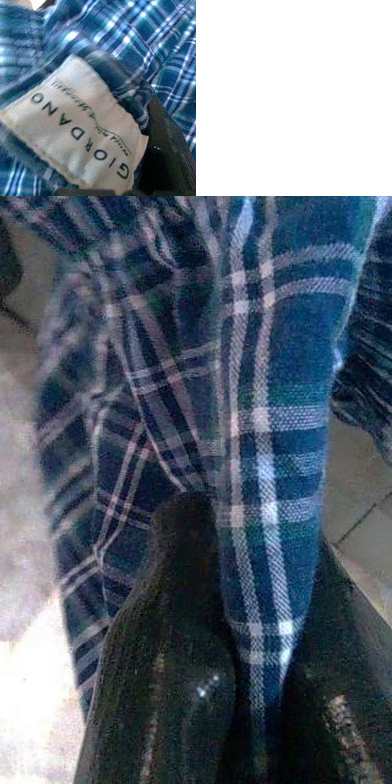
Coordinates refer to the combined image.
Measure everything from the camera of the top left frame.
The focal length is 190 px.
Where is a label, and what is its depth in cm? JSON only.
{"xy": [73, 123], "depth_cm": 6.0}
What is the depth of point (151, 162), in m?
0.06
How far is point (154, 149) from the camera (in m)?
0.06
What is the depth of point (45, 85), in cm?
6.1
